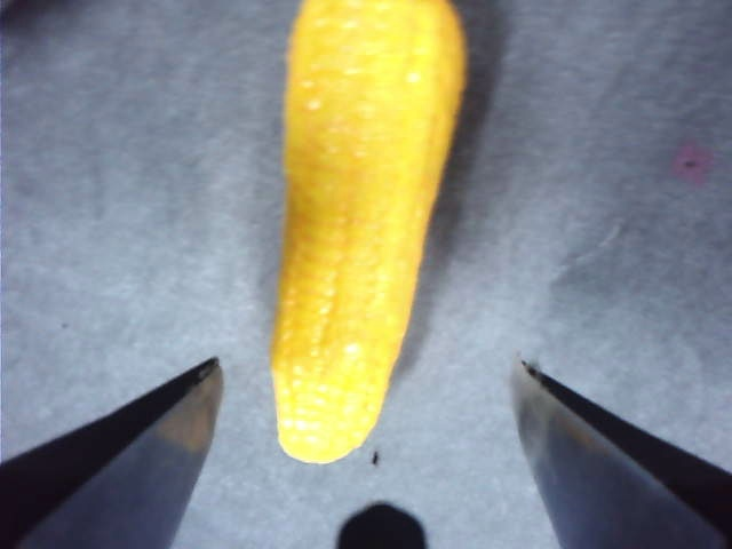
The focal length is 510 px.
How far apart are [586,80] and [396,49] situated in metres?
0.058

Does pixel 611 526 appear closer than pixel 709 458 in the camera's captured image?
Yes

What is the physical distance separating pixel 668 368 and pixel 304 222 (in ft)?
0.378

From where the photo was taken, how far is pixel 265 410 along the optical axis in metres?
0.174

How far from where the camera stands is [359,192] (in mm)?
118

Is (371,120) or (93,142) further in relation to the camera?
(93,142)

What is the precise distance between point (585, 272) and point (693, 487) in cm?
9.3

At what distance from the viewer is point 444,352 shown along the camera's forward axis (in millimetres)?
161

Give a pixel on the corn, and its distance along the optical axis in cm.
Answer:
(360, 219), 12.0 cm

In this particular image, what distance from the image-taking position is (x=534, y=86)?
0.451ft

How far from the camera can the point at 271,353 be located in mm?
141

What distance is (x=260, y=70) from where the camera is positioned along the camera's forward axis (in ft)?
0.474

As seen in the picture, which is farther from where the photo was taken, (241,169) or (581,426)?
(241,169)

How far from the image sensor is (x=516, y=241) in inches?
5.86

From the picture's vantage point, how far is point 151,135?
0.153 meters

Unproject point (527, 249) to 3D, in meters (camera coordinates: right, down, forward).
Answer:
(0.044, -0.007, 0.149)

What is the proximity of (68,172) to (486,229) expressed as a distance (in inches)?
5.05

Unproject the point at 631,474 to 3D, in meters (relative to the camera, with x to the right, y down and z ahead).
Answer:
(0.034, 0.027, 0.069)
